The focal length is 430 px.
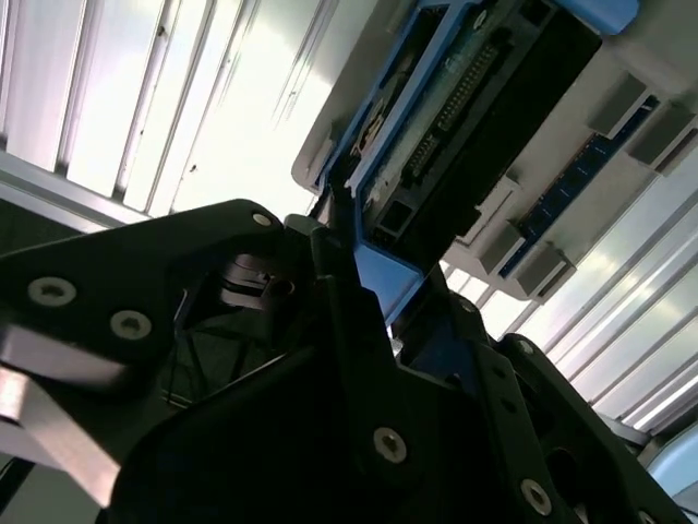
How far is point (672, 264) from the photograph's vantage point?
32.2 centimetres

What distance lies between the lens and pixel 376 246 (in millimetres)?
117

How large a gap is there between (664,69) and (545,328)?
263 millimetres

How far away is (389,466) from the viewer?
0.06m

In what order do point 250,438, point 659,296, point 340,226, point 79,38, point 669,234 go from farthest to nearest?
point 659,296
point 669,234
point 79,38
point 340,226
point 250,438

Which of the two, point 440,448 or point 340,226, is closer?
point 440,448

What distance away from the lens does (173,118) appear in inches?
10.86

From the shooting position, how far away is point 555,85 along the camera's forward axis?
0.09 metres

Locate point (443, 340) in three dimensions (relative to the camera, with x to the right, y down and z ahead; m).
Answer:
(0.025, 0.021, 0.113)

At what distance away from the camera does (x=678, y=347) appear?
36.1cm

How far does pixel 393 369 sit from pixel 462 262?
24.9 centimetres

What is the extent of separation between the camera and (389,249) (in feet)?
0.39

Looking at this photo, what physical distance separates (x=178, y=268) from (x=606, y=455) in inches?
3.68

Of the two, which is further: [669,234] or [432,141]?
[669,234]

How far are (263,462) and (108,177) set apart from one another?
29.0 cm

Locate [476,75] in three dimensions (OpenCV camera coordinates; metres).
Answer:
(0.030, -0.042, 0.099)

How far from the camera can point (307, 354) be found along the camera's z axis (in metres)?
0.08

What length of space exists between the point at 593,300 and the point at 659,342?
0.08 metres

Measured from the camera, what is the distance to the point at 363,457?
5.9 centimetres

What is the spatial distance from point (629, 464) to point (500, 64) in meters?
0.09

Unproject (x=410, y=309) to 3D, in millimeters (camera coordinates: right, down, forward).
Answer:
(20, 15, 133)

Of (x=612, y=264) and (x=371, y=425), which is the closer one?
(x=371, y=425)

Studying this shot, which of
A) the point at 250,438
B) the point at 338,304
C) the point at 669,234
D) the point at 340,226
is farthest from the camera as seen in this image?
the point at 669,234
